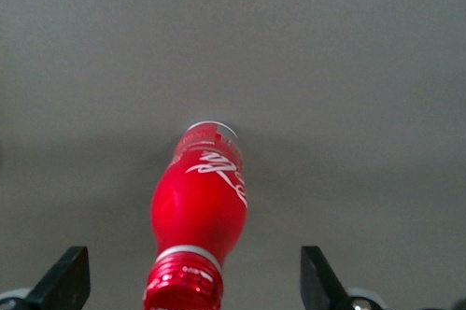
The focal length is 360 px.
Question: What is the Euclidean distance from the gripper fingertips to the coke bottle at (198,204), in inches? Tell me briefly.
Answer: The straight-line distance between the gripper tips and the coke bottle at (198,204) is 0.9 inches.

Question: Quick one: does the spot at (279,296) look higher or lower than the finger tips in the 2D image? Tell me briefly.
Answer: In the 2D image, the spot at (279,296) appears lower than the finger tips.

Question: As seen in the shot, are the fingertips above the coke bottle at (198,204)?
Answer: No.

